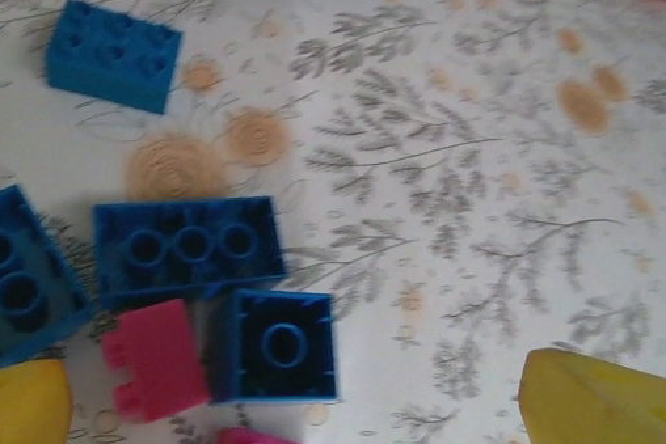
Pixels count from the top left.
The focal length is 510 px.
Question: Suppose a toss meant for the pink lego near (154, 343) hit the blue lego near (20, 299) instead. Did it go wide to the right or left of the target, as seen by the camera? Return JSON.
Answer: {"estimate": "left"}

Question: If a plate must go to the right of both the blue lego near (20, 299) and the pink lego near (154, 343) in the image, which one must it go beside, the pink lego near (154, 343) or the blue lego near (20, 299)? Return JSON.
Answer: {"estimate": "the pink lego"}

